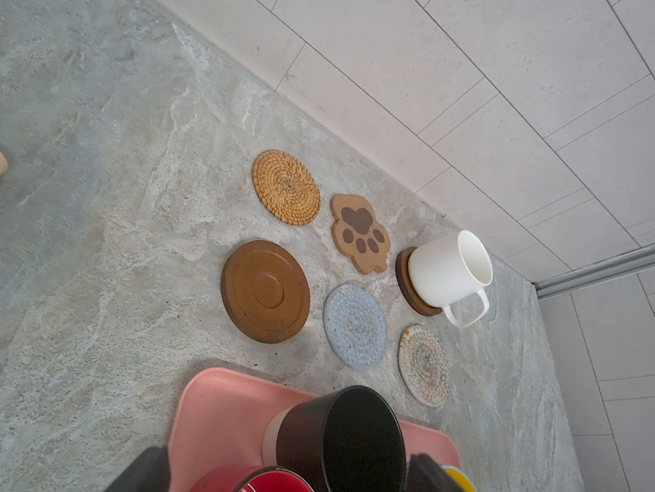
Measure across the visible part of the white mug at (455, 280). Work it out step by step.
True size ≈ 11.4 cm
Opposite edges: (420, 296), (491, 265)
Size in the image = √((491 - 420)² + (296 - 265)²) = 77 px
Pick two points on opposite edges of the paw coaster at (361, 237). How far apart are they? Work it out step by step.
True size ≈ 12.6 cm
Opposite edges: (335, 196), (381, 271)
Size in the image = √((381 - 335)² + (271 - 196)²) = 88 px
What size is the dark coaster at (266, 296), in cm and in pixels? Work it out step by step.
True size ≈ 10.8 cm
Opposite edges: (242, 245), (288, 338)
Size in the image = √((288 - 242)² + (338 - 245)²) = 104 px
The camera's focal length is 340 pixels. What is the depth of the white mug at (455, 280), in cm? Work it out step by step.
Distance = focal length · true size / size in the image = 340 · 11.4 / 77 = 50.3 cm
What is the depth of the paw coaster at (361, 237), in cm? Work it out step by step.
Distance = focal length · true size / size in the image = 340 · 12.6 / 88 = 48.7 cm
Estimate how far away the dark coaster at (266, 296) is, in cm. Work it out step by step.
Distance = focal length · true size / size in the image = 340 · 10.8 / 104 = 35.3 cm
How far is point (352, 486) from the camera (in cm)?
28.6
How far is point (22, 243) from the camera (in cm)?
27.4
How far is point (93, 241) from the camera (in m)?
0.303
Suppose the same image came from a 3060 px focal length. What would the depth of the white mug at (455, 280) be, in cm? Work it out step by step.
Distance = focal length · true size / size in the image = 3060 · 11.4 / 77 = 453.0 cm
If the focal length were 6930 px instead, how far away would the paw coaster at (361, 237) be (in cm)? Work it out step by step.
Distance = focal length · true size / size in the image = 6930 · 12.6 / 88 = 992.2 cm
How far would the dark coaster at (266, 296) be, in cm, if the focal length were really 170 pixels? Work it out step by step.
Distance = focal length · true size / size in the image = 170 · 10.8 / 104 = 17.7 cm
